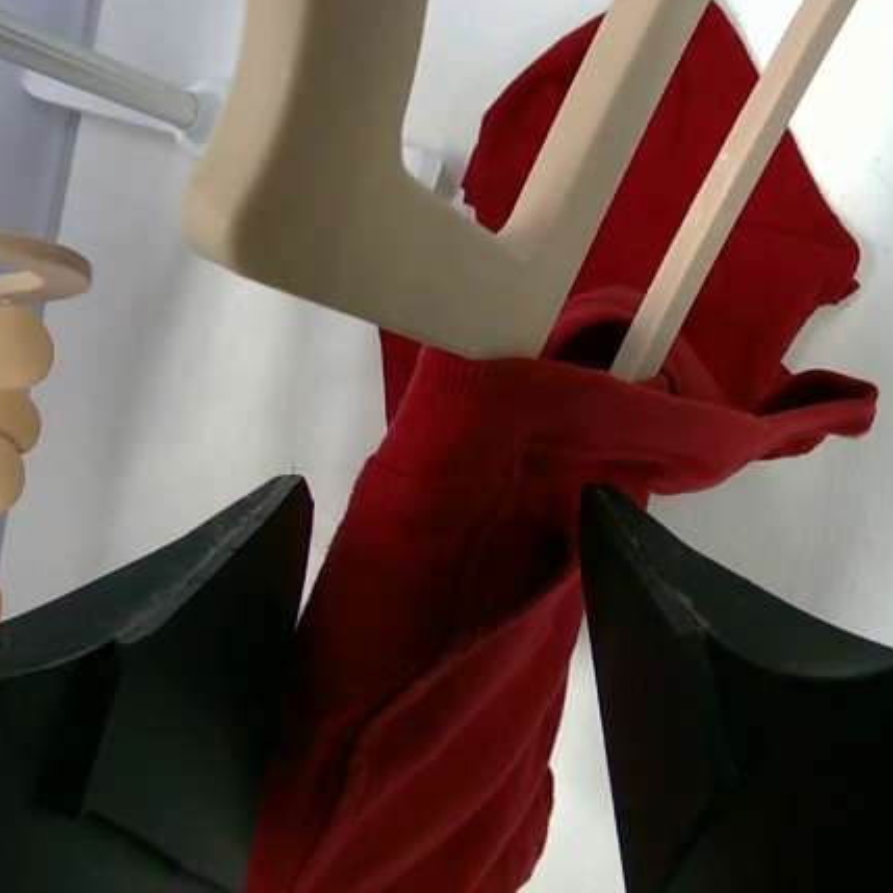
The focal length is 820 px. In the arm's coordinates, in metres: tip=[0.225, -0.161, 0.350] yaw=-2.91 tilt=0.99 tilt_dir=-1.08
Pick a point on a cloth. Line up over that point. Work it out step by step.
Cloth: at (409, 779)
Where the gripper would land: (441, 499)
Offset right in the picture ≈ -0.001 m
Offset up in the picture ≈ -0.046 m
Picture right, in the arm's axes = (cos(yaw), sin(yaw)) = (cos(-2.91), sin(-2.91)) = (-0.973, -0.230)
Picture up, in the arm's axes = (-sin(yaw), cos(yaw)) = (0.230, -0.973)
Move = offset right × picture right + offset up × picture up = -0.001 × (-0.973, -0.230) + (-0.046) × (0.230, -0.973) = (-0.010, 0.045) m
New position = tip + move = (0.225, -0.161) + (-0.010, 0.045) = (0.215, -0.116) m
Distance to move = √((-0.010)² + 0.045²) = 0.046 m
Lined up before the move (within 0.02 m)? 0.046 ≥ 0.02, so no
